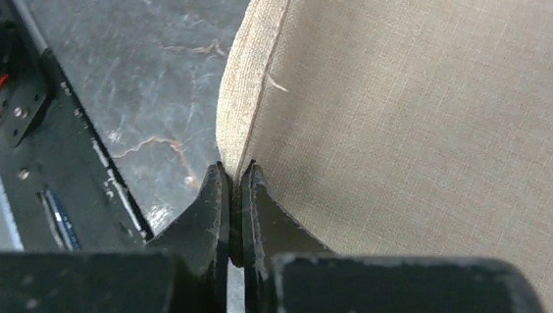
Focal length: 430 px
distance camera to the spot at [512, 234] - 165mm
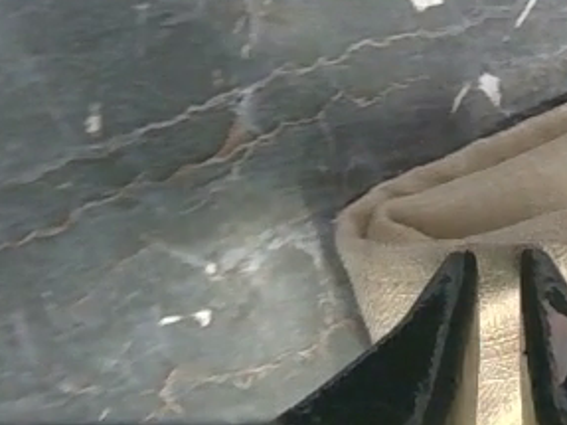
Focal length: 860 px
distance camera to the spot at [18, 105] - 150mm
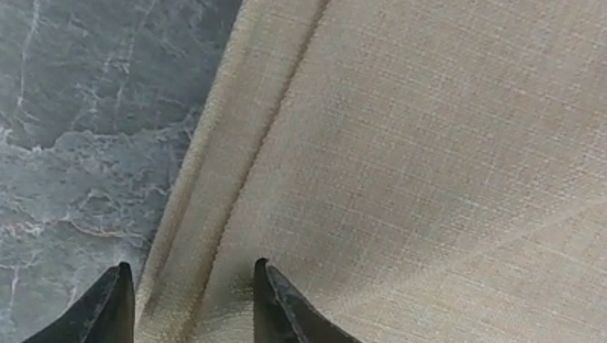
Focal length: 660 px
distance camera to the spot at [528, 249] - 176mm
